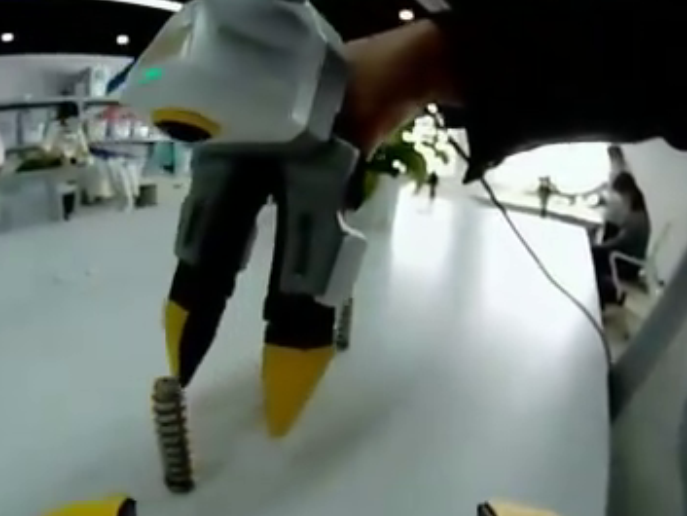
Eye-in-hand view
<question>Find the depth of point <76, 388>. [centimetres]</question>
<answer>The distance between the lens and point <76, 388> is 22.9cm.</answer>
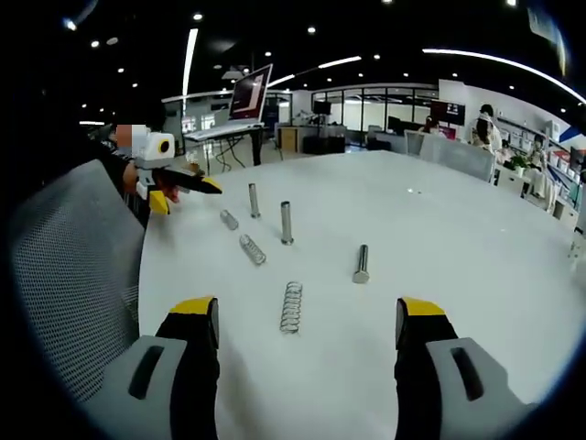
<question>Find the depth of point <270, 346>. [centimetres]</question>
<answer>The distance between the lens and point <270, 346> is 12.9cm.</answer>
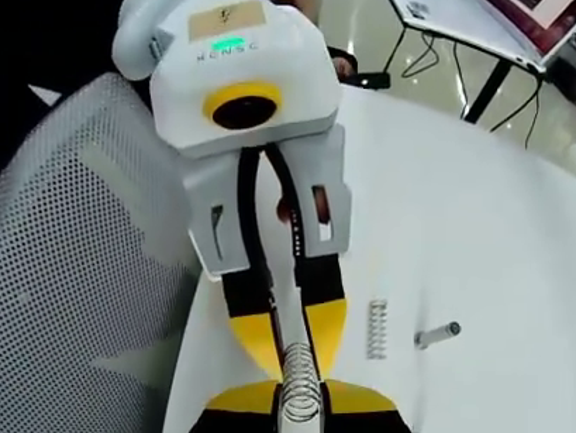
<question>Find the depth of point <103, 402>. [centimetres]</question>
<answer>The distance between the lens and point <103, 402> is 16.4cm.</answer>
